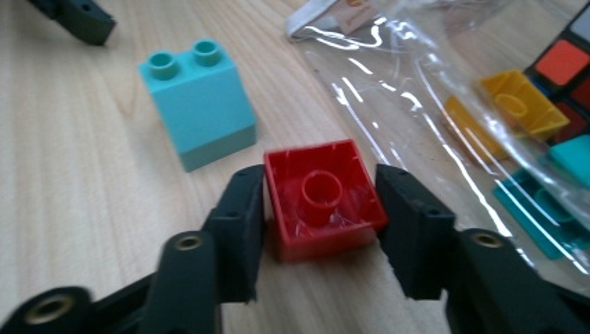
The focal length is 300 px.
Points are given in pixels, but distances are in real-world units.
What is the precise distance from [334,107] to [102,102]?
0.10 meters

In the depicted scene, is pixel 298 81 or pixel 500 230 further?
pixel 298 81

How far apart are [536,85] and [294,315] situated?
0.470ft

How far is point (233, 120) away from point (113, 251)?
2.37 inches

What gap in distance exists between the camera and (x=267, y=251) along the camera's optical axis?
0.10 metres

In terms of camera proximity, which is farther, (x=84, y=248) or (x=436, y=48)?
(x=436, y=48)

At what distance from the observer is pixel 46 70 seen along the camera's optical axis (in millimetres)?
141

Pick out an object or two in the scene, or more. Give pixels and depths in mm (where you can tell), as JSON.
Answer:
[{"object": "tabletop", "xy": [89, 209], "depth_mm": 107}, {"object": "teal block", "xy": [198, 106], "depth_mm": 108}, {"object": "red building block", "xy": [320, 199]}]

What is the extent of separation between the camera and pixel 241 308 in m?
0.09

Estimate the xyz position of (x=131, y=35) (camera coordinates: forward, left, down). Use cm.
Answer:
(16.1, 8.7, -7.1)

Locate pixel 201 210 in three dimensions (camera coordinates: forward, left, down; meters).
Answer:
(0.110, 0.034, 0.016)

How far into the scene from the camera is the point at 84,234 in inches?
4.01

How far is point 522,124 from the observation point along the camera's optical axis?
117mm

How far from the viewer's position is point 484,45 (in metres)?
0.18

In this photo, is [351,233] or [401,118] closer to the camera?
[351,233]

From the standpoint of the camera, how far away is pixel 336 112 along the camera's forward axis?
0.464 ft

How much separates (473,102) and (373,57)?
61 millimetres

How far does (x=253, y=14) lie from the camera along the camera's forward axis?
180 mm
